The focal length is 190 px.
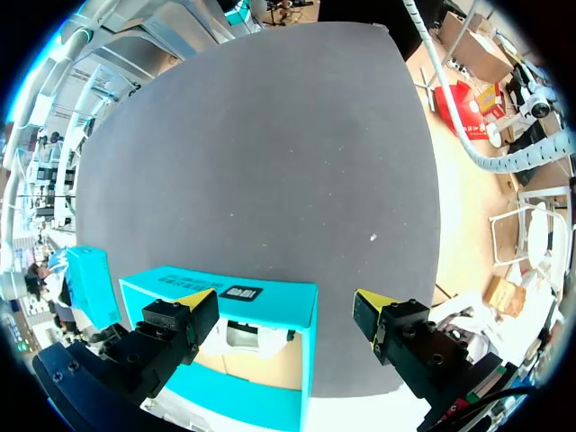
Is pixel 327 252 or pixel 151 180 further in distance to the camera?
pixel 151 180

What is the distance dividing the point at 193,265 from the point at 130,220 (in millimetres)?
285

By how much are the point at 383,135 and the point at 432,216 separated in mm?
169

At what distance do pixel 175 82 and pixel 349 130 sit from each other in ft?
1.748

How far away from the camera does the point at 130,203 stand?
427 millimetres

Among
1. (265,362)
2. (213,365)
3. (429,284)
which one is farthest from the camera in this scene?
(213,365)

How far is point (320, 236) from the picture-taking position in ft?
1.026

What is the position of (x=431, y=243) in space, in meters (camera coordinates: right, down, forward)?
(0.261, 0.042, 0.268)

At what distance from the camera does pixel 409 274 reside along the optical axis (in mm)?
278

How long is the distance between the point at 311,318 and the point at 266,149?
284mm

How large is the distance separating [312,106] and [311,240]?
9.75 inches

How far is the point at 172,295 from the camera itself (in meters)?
0.236

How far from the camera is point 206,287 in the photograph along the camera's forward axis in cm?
28.6

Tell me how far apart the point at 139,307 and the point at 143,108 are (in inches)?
24.07

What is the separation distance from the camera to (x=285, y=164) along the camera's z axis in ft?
1.061

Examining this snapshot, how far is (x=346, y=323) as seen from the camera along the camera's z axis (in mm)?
304

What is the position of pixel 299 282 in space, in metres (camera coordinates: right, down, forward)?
(0.022, 0.108, 0.321)

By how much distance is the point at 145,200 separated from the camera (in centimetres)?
40.8

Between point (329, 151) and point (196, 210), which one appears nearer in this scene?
point (329, 151)

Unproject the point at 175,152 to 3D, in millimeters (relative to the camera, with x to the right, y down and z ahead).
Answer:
(-265, -163, 381)

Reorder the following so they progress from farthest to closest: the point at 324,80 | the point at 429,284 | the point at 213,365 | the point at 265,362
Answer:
the point at 213,365 > the point at 265,362 > the point at 324,80 > the point at 429,284

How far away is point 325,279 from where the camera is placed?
31.2cm

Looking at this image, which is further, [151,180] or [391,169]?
[151,180]
